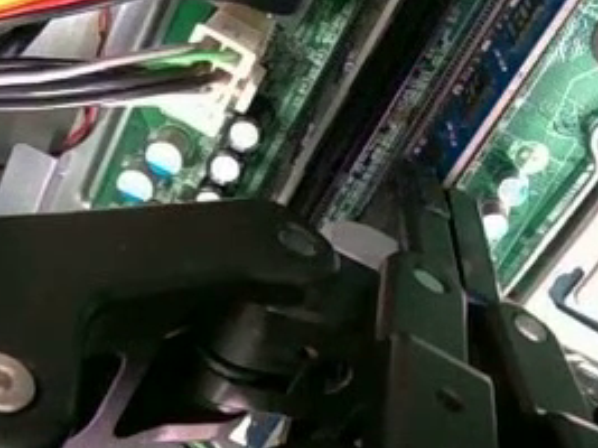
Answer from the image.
lens-to-point at x=290, y=59 distance: 178 millimetres
sensor-to-point at x=81, y=299 distance: 88 millimetres
the point at x=397, y=314 depth: 108 millimetres
3D dist the point at x=487, y=368 to the point at x=357, y=265: 24 millimetres
lens-to-point at x=462, y=211 distance: 154 millimetres
the point at x=487, y=368 camera depth: 118 millimetres
